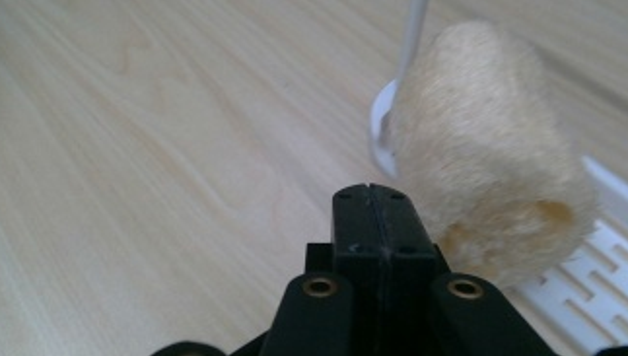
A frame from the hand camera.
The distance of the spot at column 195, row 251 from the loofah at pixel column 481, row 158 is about 12.2 cm.
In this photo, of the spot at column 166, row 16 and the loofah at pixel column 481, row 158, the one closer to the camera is the loofah at pixel column 481, row 158.
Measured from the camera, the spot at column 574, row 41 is 24.1 cm away.
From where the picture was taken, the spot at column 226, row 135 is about 21.6 cm away.
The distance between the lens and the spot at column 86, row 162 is 21.1 cm.
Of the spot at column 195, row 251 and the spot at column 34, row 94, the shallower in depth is the spot at column 195, row 251.
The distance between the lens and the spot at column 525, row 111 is 13.5 cm.
